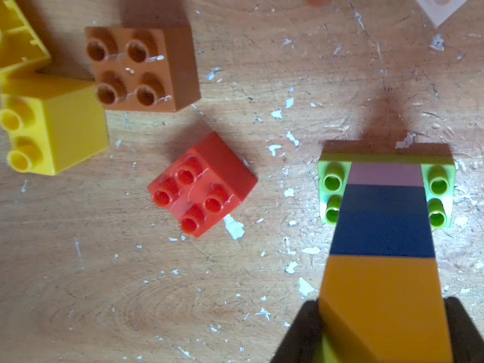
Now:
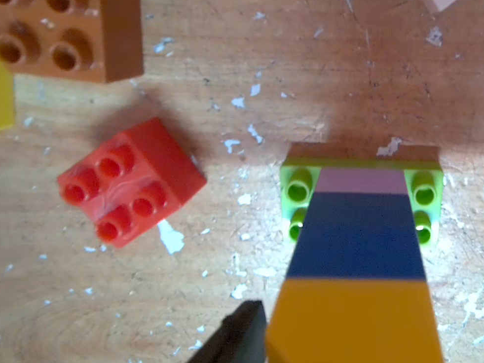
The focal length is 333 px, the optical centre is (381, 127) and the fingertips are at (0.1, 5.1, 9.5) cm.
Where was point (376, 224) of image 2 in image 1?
[396, 213]
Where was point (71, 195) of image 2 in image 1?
[160, 199]
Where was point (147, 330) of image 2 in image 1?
[222, 300]
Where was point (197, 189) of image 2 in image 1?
[251, 187]
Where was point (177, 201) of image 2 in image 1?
[237, 198]
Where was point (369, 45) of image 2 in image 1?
[381, 56]
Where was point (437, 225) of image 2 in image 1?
[450, 208]
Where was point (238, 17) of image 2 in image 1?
[270, 44]
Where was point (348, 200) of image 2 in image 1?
[373, 192]
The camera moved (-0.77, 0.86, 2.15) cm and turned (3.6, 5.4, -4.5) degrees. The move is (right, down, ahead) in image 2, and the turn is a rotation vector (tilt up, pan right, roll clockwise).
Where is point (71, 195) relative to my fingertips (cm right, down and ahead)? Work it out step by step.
Same point in image 1: (160, 199)
Lens distortion: small
Without the rotation = (160, 199) rotated by (-3.6, -5.4, 4.5) degrees = (101, 207)
Disparity in x = 101 - 71 = 30 px
Pixels from centre = 101 - 381 = -280 px
Depth = (focal length * move right - pixels from centre * move ahead) / disparity = (333 * (-0.77) - (-280) * 2.15) / 30 = (-256.41 - (-602)) / 30 = 345.59 / 30 = 11.5 cm
Right of the camera = (x - centre x) * depth / focal length = (71 - 381) * 11.5 / 333 = -10.7 cm
Down from the camera = (y - centre y) * depth / focal length = (195 - 127) * 11.5 / 333 = 2.3 cm
From the fingertips = (right, down, depth) - fingertips = (-10.7, 2.3, 11.5) - (0.1, 5.1, 9.5) = (-10.8, -2.8, 2.0) cm
Between the fingers? no
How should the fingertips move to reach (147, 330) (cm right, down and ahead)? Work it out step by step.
Same point in image 1: (222, 300)
Lens distortion: small, but non-square pixels can throw off triangulation
Depth ~ 15.7 cm
Right of the camera ~ -11.0 cm
Down from the camera ~ 9.0 cm
From the fingertips = (right, down, depth) - fingertips = (-11.0, 9.0, 15.7) - (0.1, 5.1, 9.5) = (-11.1, 3.9, 6.2) cm
Between the fingers? no
